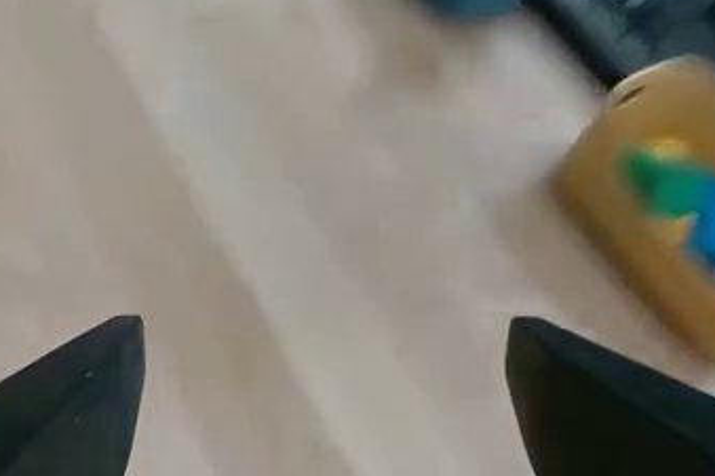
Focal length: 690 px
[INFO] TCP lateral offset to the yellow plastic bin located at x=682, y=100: right by 22 cm
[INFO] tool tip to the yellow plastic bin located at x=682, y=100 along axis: 29 cm
